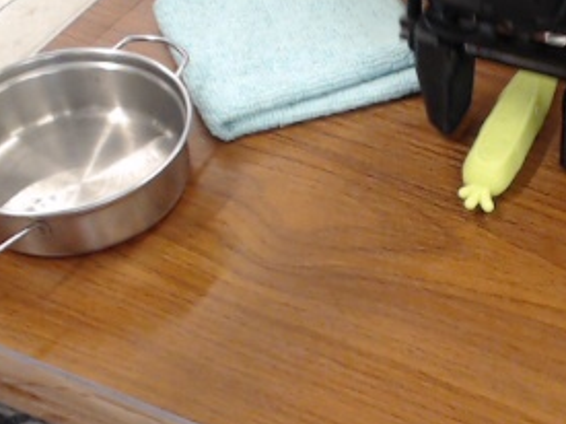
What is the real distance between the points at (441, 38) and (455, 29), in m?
0.008
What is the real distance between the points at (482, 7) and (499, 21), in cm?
0.8
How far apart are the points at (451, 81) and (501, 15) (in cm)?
4.4
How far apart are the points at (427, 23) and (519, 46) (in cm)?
3.7
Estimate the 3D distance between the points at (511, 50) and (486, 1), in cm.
2.7
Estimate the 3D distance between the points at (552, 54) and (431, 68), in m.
0.049
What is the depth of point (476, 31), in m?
0.485
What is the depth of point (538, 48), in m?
0.479
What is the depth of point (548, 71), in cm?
48.0
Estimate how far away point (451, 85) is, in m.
0.499
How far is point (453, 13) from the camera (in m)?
0.488
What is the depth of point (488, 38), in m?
0.483
